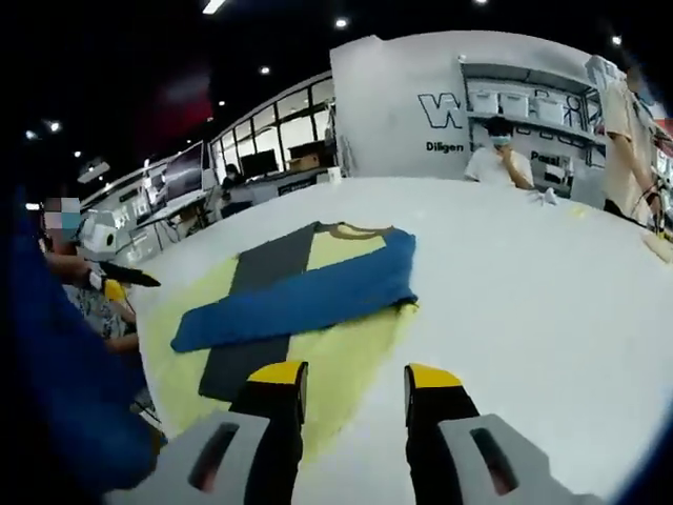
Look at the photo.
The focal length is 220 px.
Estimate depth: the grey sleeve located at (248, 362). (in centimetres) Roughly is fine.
17
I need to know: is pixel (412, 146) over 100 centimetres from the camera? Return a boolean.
True
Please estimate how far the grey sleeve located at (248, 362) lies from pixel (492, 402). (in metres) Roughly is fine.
0.21
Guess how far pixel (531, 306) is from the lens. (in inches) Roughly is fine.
9
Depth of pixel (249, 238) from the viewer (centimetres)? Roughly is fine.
49
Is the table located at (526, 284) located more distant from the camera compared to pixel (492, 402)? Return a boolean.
True
